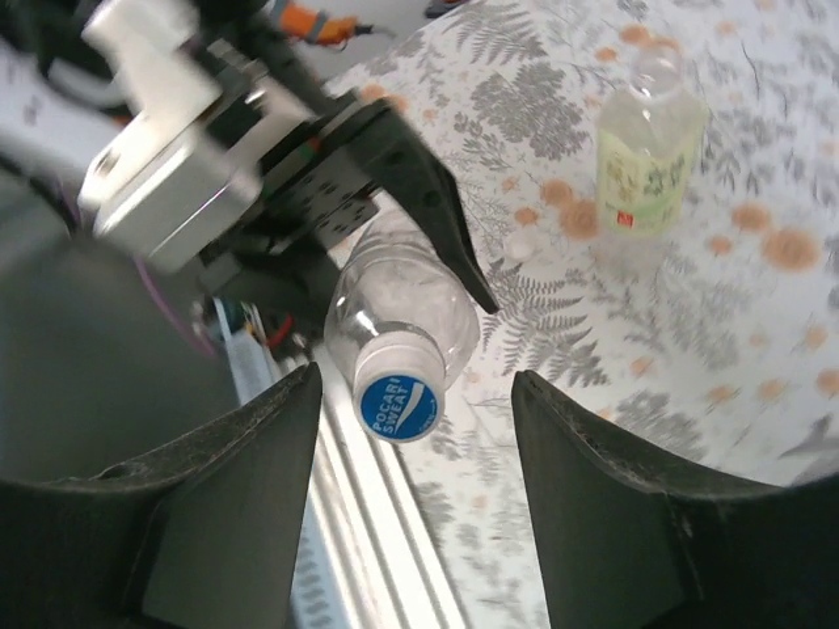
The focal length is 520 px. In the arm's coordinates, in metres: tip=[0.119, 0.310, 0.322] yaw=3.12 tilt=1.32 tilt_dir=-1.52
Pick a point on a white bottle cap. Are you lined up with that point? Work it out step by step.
White bottle cap: pixel (400, 400)
Going straight down, the gripper lands at: (427, 389)
Error right in the picture ≈ -0.009 m
Error up in the picture ≈ -0.002 m
Picture right, in the arm's axes = (cos(yaw), sin(yaw)) = (cos(3.12), sin(3.12)) = (-1.000, 0.022)
Picture up, in the arm's axes = (-sin(yaw), cos(yaw)) = (-0.022, -1.000)
Move = error right × picture right + error up × picture up = -0.009 × (-1.000, 0.022) + (-0.002) × (-0.022, -1.000) = (0.009, 0.002) m
Goal = tip + move = (0.119, 0.310) + (0.009, 0.002) = (0.128, 0.312) m
Distance to move = √(0.009² + 0.002²) = 0.009 m
Lined up (within 0.02 m)? 0.009 < 0.02, so yes
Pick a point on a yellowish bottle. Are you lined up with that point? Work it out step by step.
Yellowish bottle: pixel (649, 151)
Going straight down, the gripper lands at: (427, 389)
Error right in the picture ≈ 0.108 m
Error up in the picture ≈ 0.178 m
Picture right, in the arm's axes = (cos(yaw), sin(yaw)) = (cos(3.12), sin(3.12)) = (-1.000, 0.022)
Picture up, in the arm's axes = (-sin(yaw), cos(yaw)) = (-0.022, -1.000)
Move = error right × picture right + error up × picture up = 0.108 × (-1.000, 0.022) + 0.178 × (-0.022, -1.000) = (-0.112, -0.176) m
Goal = tip + move = (0.119, 0.310) + (-0.112, -0.176) = (0.007, 0.134) m
Distance to move = √((-0.112)² + (-0.176)²) = 0.209 m
Lined up (within 0.02 m)? 0.209 ≥ 0.02, so no
